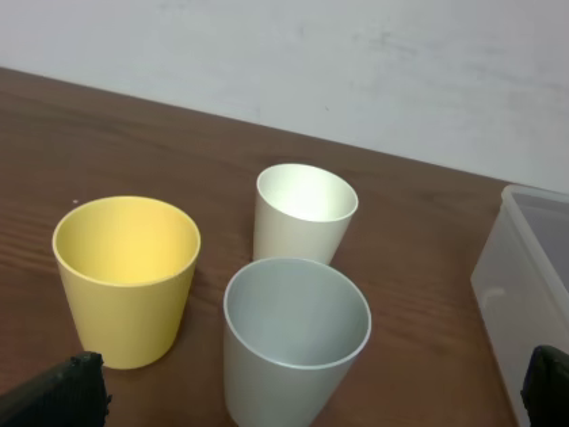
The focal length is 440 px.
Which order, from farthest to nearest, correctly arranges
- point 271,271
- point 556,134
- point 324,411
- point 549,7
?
point 556,134, point 549,7, point 324,411, point 271,271

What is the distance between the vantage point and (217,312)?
0.320 m

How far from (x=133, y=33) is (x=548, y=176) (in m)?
0.582

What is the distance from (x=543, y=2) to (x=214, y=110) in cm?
41.4

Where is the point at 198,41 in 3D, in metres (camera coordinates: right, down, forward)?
(-0.104, -0.210, 0.543)

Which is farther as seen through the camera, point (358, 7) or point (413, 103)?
point (413, 103)

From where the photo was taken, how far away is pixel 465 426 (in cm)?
27.9

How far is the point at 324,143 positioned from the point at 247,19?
180 mm

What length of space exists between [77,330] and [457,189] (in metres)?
0.470

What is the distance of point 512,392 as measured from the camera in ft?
0.962

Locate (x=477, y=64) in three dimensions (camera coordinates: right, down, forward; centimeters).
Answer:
(23.6, -18.2, 52.5)

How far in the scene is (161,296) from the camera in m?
0.233

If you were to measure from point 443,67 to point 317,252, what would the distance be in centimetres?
35.1

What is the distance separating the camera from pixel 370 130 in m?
0.586

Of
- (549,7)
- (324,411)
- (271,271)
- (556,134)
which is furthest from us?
(556,134)

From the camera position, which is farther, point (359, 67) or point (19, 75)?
point (19, 75)

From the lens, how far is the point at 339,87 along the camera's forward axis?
0.558 metres

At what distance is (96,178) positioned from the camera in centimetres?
42.7

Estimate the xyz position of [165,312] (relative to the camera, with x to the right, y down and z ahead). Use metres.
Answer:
(-0.066, 0.055, 0.248)

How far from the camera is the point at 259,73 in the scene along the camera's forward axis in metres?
0.558

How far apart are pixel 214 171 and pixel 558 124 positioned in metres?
0.446

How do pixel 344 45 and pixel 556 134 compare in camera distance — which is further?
pixel 556 134

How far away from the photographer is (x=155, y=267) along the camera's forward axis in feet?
0.942
